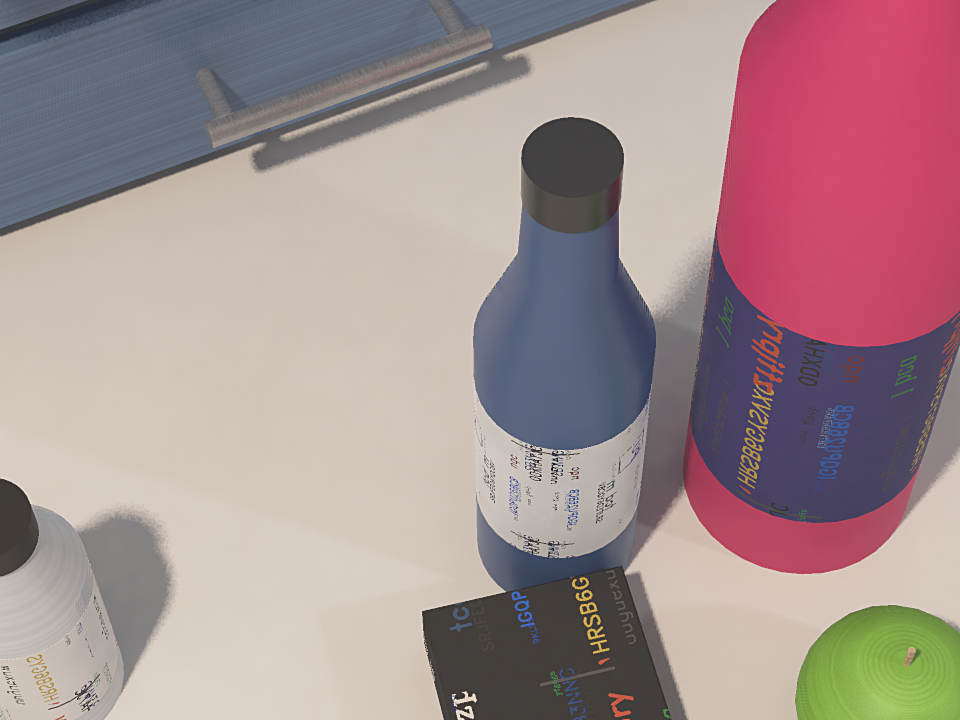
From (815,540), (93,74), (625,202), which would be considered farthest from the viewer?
(625,202)

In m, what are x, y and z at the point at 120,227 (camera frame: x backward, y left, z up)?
(-0.890, 0.151, 0.056)

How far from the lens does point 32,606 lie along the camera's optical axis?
2.261 ft

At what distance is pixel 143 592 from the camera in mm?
796

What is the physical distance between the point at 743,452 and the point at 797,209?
143mm

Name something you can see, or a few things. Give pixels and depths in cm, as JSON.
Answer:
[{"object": "bottle", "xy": [562, 372], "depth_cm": 66.6}]

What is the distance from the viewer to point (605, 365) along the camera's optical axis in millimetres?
668

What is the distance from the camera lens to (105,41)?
0.818 m

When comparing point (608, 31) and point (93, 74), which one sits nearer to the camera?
point (93, 74)

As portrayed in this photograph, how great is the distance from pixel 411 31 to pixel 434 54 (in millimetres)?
40

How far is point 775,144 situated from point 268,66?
31.5cm

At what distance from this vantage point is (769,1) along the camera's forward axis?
3.142 ft

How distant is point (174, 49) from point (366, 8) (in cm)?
8.3

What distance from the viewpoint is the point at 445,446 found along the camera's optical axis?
83.0 centimetres

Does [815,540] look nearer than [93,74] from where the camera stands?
Yes

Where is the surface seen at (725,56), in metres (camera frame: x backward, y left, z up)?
(-0.940, -0.109, 0.135)

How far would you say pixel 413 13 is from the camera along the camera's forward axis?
884mm

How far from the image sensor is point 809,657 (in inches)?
28.87
